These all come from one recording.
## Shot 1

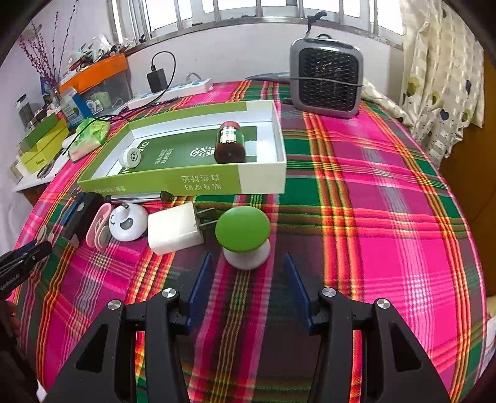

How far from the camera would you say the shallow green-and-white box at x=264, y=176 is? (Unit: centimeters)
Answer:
roughly 15.2 cm
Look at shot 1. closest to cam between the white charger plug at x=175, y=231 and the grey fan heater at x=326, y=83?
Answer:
the white charger plug
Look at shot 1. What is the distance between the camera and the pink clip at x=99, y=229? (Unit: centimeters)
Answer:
roughly 13.8 cm
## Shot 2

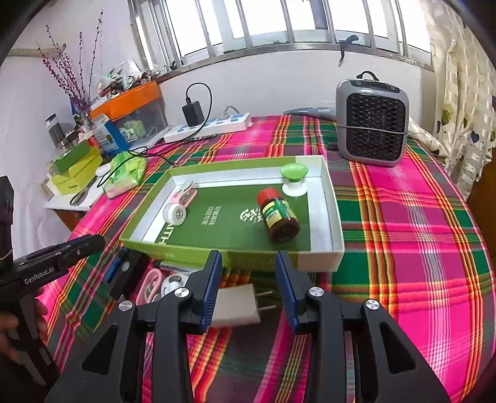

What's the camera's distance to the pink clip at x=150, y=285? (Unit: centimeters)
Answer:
roughly 16.5 cm
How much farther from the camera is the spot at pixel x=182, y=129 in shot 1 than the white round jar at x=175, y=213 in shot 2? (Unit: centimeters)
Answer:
4.0 cm
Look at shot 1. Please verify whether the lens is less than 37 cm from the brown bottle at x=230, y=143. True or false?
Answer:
true
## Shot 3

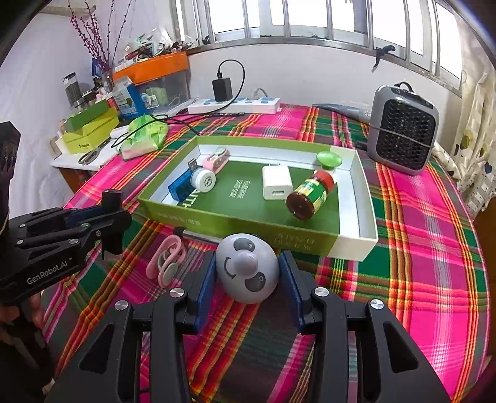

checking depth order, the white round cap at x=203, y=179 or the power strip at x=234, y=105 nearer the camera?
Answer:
the white round cap
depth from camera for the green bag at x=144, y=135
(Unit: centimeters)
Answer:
roughly 32.1 cm
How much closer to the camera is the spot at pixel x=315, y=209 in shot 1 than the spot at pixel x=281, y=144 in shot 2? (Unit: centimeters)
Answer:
19.8 cm
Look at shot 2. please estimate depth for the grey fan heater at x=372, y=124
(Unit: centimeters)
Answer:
roughly 20.6 cm
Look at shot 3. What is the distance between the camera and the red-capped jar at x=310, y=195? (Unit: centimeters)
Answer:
roughly 17.2 cm
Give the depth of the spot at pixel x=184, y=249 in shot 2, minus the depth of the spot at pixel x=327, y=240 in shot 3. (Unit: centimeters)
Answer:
2.4 cm
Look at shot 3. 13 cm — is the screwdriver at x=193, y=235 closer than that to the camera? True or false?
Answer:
false
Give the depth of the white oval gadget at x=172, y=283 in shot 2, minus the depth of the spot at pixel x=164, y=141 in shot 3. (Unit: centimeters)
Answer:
-21.2 cm
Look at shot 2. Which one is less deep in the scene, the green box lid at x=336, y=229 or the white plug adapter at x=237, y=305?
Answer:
the white plug adapter
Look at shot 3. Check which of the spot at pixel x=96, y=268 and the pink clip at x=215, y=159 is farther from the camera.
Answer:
the pink clip at x=215, y=159
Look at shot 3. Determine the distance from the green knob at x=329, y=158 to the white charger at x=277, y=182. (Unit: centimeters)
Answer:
roughly 7.4 cm
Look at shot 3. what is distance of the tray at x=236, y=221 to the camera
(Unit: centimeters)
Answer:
roughly 15.7 cm
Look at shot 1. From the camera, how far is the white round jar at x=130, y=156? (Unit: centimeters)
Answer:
roughly 20.4 cm
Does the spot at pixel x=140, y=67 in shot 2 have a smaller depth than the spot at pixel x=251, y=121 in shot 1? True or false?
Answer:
false
